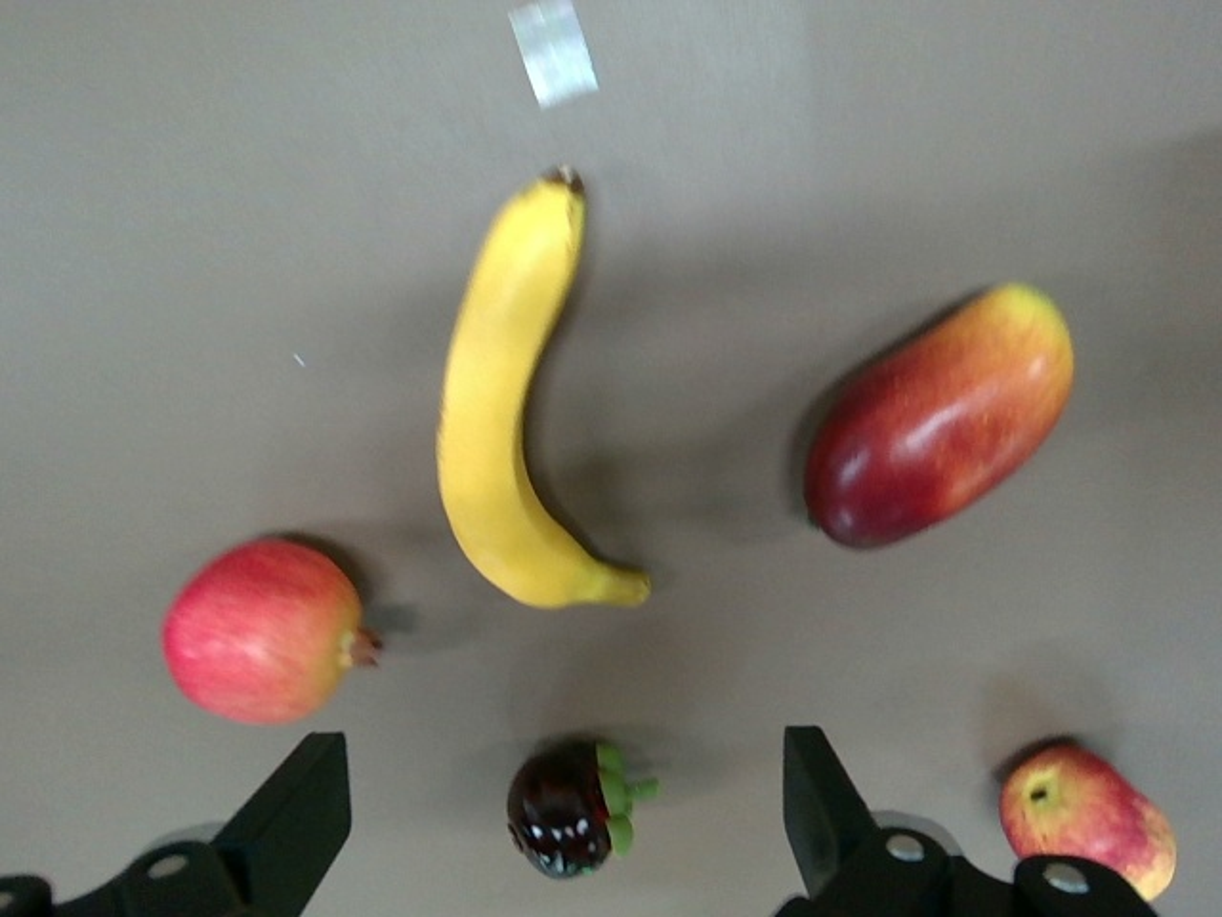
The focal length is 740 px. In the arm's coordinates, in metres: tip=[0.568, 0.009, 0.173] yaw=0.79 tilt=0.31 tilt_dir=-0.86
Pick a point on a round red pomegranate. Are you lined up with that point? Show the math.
Round red pomegranate: pixel (260, 627)
Spot straight below the gripper: (601, 449)
Error right in the picture ~ -0.137 m
Error up in the picture ~ -0.050 m
Picture right, in the arm's axes = (cos(yaw), sin(yaw)) = (cos(0.79), sin(0.79)) = (0.704, 0.710)
Picture up, in the arm's axes = (-sin(yaw), cos(yaw)) = (-0.710, 0.704)
Move = error right * picture right + error up * picture up = -0.137 * (0.704, 0.710) + (-0.050) * (-0.710, 0.704) = (-0.061, -0.132) m
New position = tip + move = (0.568, 0.009) + (-0.061, -0.132) = (0.507, -0.123) m
Length of the move = sqrt((-0.061)**2 + (-0.132)**2) = 0.145 m
Lined up (within 0.02 m)? 0.145 >= 0.02, so no
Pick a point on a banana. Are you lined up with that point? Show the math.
Banana: pixel (501, 409)
Spot straight below the gripper: (601, 449)
Error right in the picture ~ -0.039 m
Error up in the picture ~ 0.029 m
Picture right, in the arm's axes = (cos(yaw), sin(yaw)) = (cos(0.79), sin(0.79)) = (0.704, 0.710)
Picture up, in the arm's axes = (-sin(yaw), cos(yaw)) = (-0.710, 0.704)
Move = error right * picture right + error up * picture up = -0.039 * (0.704, 0.710) + 0.029 * (-0.710, 0.704) = (-0.048, -0.007) m
New position = tip + move = (0.568, 0.009) + (-0.048, -0.007) = (0.520, 0.002) m
Length of the move = sqrt((-0.048)**2 + (-0.007)**2) = 0.049 m
Lined up (within 0.02 m)? 0.049 >= 0.02, so no
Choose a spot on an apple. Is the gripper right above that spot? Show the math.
Apple: pixel (1089, 820)
Spot straight below the gripper: (601, 449)
Error right in the picture ~ 0.227 m
Error up in the picture ~ -0.172 m
Picture right, in the arm's axes = (cos(yaw), sin(yaw)) = (cos(0.79), sin(0.79)) = (0.704, 0.710)
Picture up, in the arm's axes = (-sin(yaw), cos(yaw)) = (-0.710, 0.704)
Move = error right * picture right + error up * picture up = 0.227 * (0.704, 0.710) + (-0.172) * (-0.710, 0.704) = (0.282, 0.040) m
New position = tip + move = (0.568, 0.009) + (0.282, 0.040) = (0.850, 0.049) m
Length of the move = sqrt(0.282**2 + 0.040**2) = 0.285 m
Lined up (within 0.02 m)? 0.285 >= 0.02, so no
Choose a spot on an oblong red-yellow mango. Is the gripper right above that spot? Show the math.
Oblong red-yellow mango: pixel (936, 409)
Spot straight below the gripper: (601, 449)
Error right in the picture ~ 0.125 m
Error up in the picture ~ 0.033 m
Picture right, in the arm's axes = (cos(yaw), sin(yaw)) = (cos(0.79), sin(0.79)) = (0.704, 0.710)
Picture up, in the arm's axes = (-sin(yaw), cos(yaw)) = (-0.710, 0.704)
Move = error right * picture right + error up * picture up = 0.125 * (0.704, 0.710) + 0.033 * (-0.710, 0.704) = (0.065, 0.112) m
New position = tip + move = (0.568, 0.009) + (0.065, 0.112) = (0.633, 0.121) m
Length of the move = sqrt(0.065**2 + 0.112**2) = 0.129 m
Lined up (within 0.02 m)? 0.129 >= 0.02, so no
